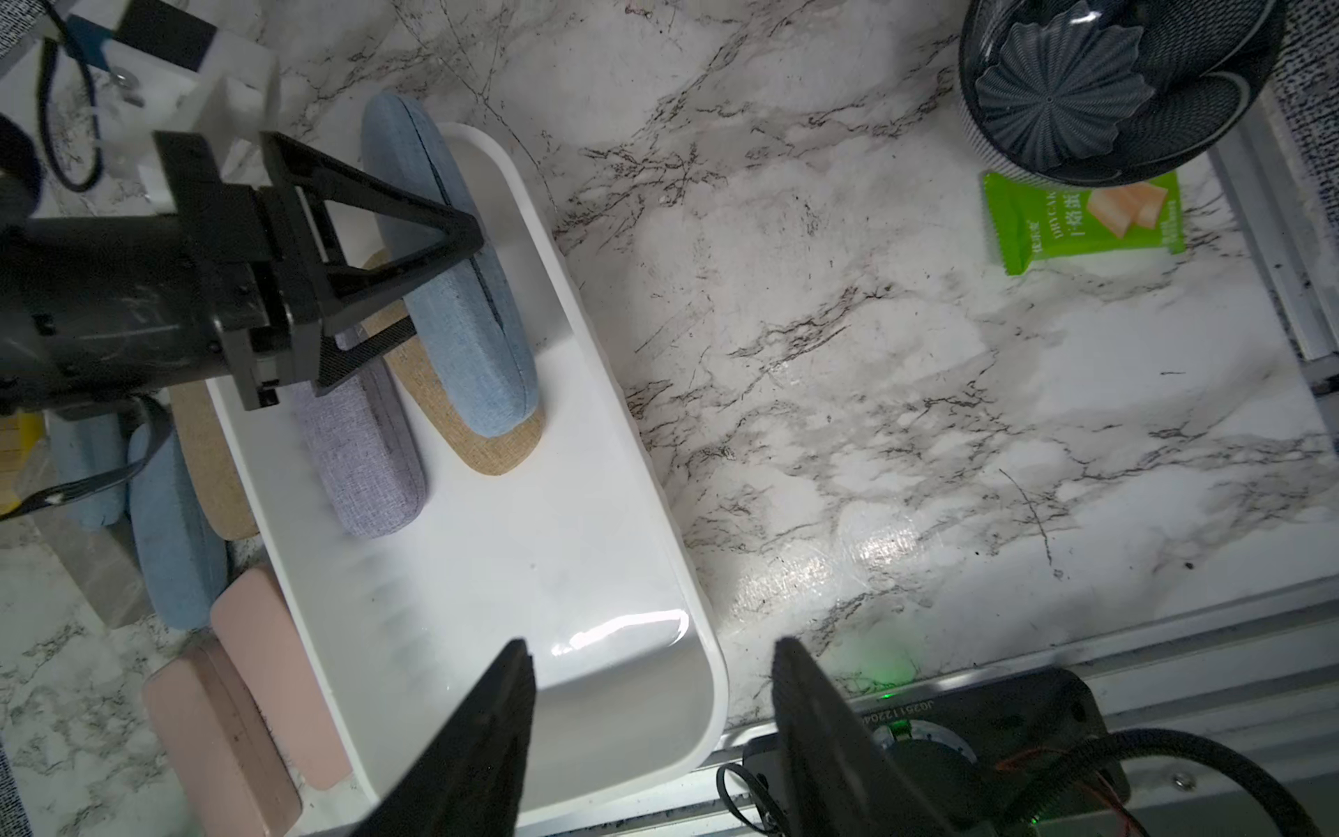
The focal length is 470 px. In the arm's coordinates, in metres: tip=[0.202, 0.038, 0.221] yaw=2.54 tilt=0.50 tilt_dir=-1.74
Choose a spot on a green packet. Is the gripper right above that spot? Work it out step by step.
Green packet: at (1048, 224)
Where the gripper would land: (731, 490)
Error right in the image ≈ 0.164 m
Error up in the image ≈ 0.141 m
Image right, in the arm's axes = (cos(yaw), sin(yaw)) = (cos(2.54), sin(2.54)) = (-0.824, 0.566)
Image up, in the arm's axes = (-sin(yaw), cos(yaw)) = (-0.566, -0.824)
Move = error right * image right + error up * image up = 0.164 * (-0.824, 0.566) + 0.141 * (-0.566, -0.824) = (-0.215, -0.023) m
Target = tip + move = (0.202, 0.038) + (-0.215, -0.023) = (-0.013, 0.015) m
Distance to move = sqrt((-0.215)^2 + (-0.023)^2) = 0.216 m
Lined up (within 0.02 m)? 0.216 >= 0.02, so no
